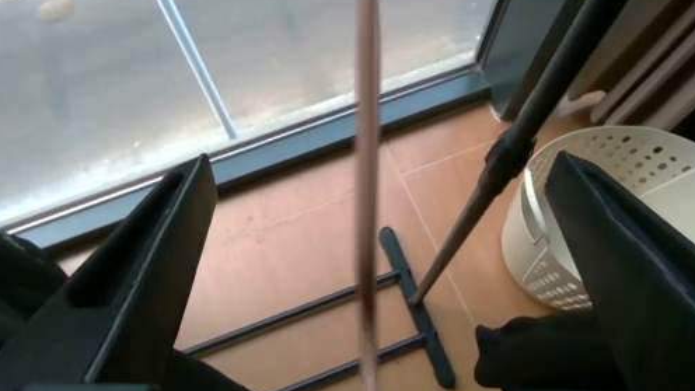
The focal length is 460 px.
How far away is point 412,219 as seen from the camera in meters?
1.186

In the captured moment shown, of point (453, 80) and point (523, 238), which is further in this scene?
point (453, 80)

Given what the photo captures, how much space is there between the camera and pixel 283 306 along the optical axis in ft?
3.609

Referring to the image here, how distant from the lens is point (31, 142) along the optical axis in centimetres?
102.7

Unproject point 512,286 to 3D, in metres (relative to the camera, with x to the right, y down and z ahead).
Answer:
(0.408, 0.225, 1.120)

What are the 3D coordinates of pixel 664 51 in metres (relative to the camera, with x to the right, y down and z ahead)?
(0.709, -0.323, 0.990)

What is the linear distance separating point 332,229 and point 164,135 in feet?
1.640

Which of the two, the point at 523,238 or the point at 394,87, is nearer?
the point at 523,238

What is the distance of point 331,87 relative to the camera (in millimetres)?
1244

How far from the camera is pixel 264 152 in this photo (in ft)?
4.105

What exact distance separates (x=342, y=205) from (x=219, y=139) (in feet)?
1.282

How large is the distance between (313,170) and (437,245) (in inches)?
15.52

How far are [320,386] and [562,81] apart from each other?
0.928m

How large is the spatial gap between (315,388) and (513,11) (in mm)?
1001

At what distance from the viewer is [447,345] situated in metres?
1.066

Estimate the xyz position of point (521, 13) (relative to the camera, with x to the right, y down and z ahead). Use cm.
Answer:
(41.1, -43.0, 105.3)

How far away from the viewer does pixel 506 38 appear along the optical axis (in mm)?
1143

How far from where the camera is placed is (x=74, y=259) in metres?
1.188

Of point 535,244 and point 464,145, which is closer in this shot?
point 535,244

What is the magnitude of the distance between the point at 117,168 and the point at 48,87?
33.0 cm

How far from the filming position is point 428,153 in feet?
4.175
